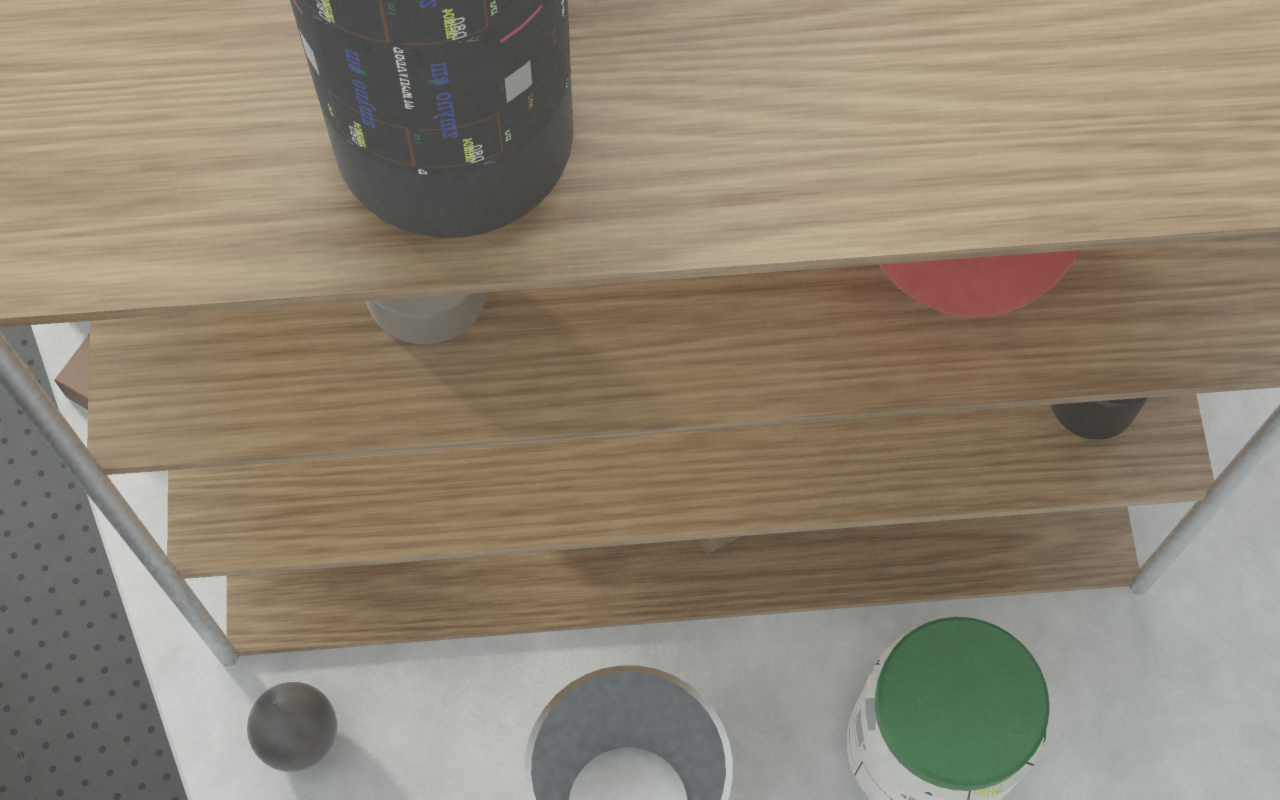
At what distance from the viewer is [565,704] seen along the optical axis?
2.797 ft

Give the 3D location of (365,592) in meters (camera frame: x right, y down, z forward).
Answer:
(-0.138, 0.097, 0.960)

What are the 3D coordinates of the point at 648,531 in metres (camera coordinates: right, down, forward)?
(0.004, 0.057, 0.833)

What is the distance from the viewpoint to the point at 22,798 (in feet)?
6.072

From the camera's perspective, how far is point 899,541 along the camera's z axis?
97.2cm

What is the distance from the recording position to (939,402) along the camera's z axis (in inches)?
28.09

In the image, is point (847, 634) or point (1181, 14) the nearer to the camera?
point (1181, 14)

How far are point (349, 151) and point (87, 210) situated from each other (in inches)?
3.63

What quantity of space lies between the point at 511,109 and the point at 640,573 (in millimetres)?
465

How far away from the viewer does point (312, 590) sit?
96.0cm

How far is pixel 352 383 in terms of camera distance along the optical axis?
715 mm

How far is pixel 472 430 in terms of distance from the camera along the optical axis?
70.8 centimetres

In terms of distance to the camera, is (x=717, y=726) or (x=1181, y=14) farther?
(x=717, y=726)

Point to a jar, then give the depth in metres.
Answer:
[949, 715], 0.839 metres

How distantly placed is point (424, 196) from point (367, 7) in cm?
9.8

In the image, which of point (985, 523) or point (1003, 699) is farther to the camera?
point (985, 523)

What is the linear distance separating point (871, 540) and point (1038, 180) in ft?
1.309

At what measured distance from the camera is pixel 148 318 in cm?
72.4
